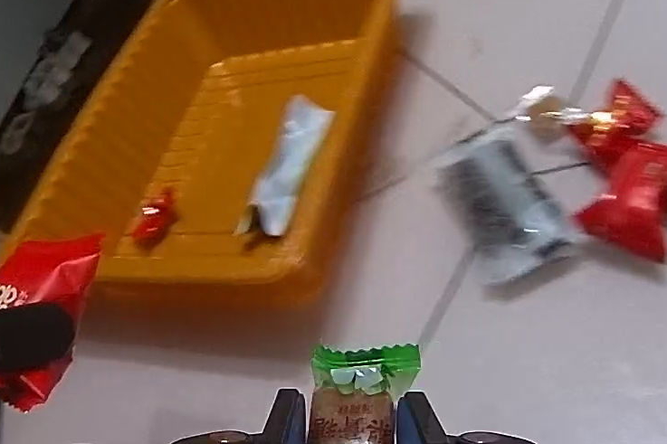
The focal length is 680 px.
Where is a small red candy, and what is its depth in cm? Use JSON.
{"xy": [158, 213], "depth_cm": 42.3}
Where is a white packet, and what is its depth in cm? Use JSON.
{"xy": [259, 213], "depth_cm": 37.1}
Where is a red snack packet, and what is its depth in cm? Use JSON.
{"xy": [625, 218], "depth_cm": 28.2}
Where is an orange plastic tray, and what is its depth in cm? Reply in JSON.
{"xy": [183, 111], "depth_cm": 50.0}
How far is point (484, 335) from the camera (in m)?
0.309
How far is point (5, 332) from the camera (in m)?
0.179
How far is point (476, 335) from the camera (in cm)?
31.1
